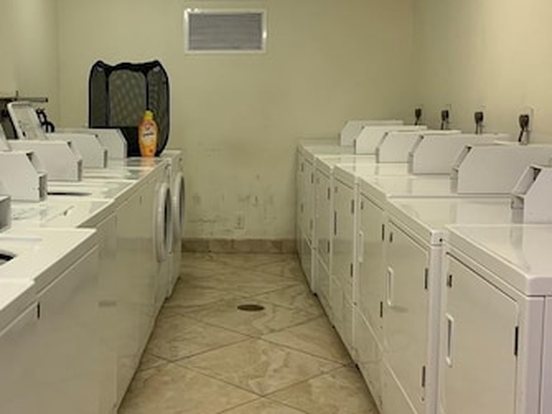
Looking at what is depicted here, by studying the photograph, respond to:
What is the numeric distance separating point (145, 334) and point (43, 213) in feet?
4.47

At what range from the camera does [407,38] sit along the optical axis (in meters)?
6.19

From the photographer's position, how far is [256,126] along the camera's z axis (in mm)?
6198

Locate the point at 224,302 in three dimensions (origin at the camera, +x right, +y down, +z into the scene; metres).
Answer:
(-0.32, 0.59, 4.78)

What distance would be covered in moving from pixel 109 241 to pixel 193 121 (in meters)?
3.68

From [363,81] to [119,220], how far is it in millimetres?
3808

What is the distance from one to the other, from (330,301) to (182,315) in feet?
2.84

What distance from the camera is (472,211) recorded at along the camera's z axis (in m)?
2.50

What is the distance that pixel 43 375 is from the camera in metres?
1.56

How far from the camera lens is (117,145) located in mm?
4377

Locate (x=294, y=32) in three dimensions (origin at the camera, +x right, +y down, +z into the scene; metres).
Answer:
(0.13, -1.36, 6.11)

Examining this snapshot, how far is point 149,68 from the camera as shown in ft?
15.6

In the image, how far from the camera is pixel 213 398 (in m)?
3.24

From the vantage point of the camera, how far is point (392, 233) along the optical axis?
2.68 meters

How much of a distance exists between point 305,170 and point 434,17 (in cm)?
141

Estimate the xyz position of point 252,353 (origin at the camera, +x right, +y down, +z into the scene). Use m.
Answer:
(-0.12, 0.73, 3.83)

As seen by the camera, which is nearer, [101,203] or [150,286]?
[101,203]

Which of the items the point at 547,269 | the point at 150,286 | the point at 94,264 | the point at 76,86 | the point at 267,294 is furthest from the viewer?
the point at 76,86

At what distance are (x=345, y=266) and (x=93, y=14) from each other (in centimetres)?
337

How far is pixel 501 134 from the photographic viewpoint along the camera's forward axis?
426 centimetres

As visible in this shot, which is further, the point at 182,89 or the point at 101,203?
the point at 182,89

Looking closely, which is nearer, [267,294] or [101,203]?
[101,203]

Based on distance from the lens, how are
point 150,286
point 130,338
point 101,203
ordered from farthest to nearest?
point 150,286 → point 130,338 → point 101,203
